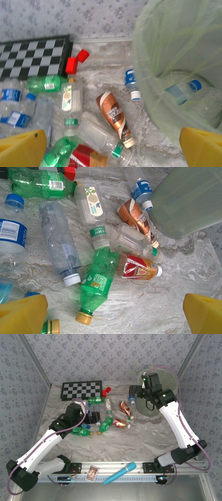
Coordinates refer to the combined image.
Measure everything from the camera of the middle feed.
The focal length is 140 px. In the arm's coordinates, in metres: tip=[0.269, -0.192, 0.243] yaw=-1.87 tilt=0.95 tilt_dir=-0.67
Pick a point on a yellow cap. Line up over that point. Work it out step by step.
Yellow cap: at (84, 318)
Where the gripper would land: (65, 307)
Error right in the picture ≈ 0.030 m
Error up in the picture ≈ -0.018 m
Picture right, in the arm's axes = (cos(yaw), sin(yaw)) = (cos(-1.87), sin(-1.87)) = (-0.295, -0.956)
Picture up, in the arm's axes = (-sin(yaw), cos(yaw)) = (0.956, -0.295)
Move = error right · picture right + error up · picture up = 0.030 · (-0.295, -0.956) + (-0.018) · (0.956, -0.295) = (-0.026, -0.023) m
Goal = tip + move = (0.269, -0.192) + (-0.026, -0.023) = (0.243, -0.215) m
Length of the move = √((-0.026)² + (-0.023)²) = 0.035 m
Lined up already (within 0.02 m)? 0.035 ≥ 0.02, so no
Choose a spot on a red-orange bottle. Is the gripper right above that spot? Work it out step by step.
Red-orange bottle: at (138, 267)
Where the gripper would land: (65, 307)
Error right in the picture ≈ 0.145 m
Error up in the picture ≈ 0.087 m
Picture right, in the arm's axes = (cos(yaw), sin(yaw)) = (cos(-1.87), sin(-1.87)) = (-0.295, -0.956)
Picture up, in the arm's axes = (-sin(yaw), cos(yaw)) = (0.956, -0.295)
Move = error right · picture right + error up · picture up = 0.145 · (-0.295, -0.956) + 0.087 · (0.956, -0.295) = (0.040, -0.164) m
Goal = tip + move = (0.269, -0.192) + (0.040, -0.164) = (0.309, -0.356) m
Length of the move = √(0.040² + (-0.164)²) = 0.169 m
Lined up (within 0.02 m)? 0.169 ≥ 0.02, so no
